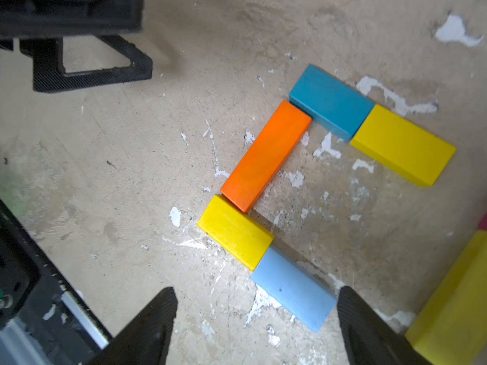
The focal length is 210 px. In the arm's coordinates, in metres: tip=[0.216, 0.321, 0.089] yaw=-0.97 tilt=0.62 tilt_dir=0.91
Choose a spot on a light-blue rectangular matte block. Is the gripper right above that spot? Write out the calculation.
Light-blue rectangular matte block: pixel (293, 287)
Where the gripper would land: (273, 263)
Gap right in the picture ≈ 0.014 m
Gap up in the picture ≈ -0.016 m
Picture right, in the arm's axes = (cos(yaw), sin(yaw)) = (cos(-0.97), sin(-0.97)) = (0.565, -0.825)
Picture up, in the arm's axes = (-sin(yaw), cos(yaw)) = (0.825, 0.565)
Move = gap right * picture right + gap up * picture up = 0.014 * (0.565, -0.825) + (-0.016) * (0.825, 0.565) = (-0.005, -0.021) m
Goal = tip + move = (0.216, 0.321) + (-0.005, -0.021) = (0.211, 0.300) m
Length of the move = sqrt((-0.005)^2 + (-0.021)^2) = 0.022 m
Lined up (within 0.02 m)? 0.022 >= 0.02, so no
